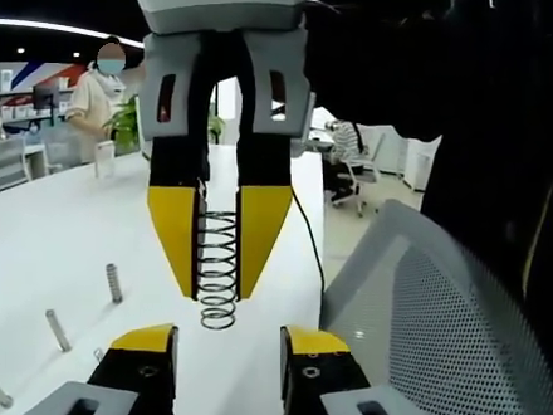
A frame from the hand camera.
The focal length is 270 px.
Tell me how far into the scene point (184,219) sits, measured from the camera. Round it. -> Somewhere near 0.10 m.
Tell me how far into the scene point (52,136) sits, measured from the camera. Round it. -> Somewhere near 2.21 m.
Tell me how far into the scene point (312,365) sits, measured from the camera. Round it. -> Somewhere near 0.08 m.
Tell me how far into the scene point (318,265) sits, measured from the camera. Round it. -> Somewhere near 0.44 m.
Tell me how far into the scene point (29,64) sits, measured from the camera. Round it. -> Somewhere near 3.01 m.
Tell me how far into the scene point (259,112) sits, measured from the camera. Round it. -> Somewhere near 0.11 m.
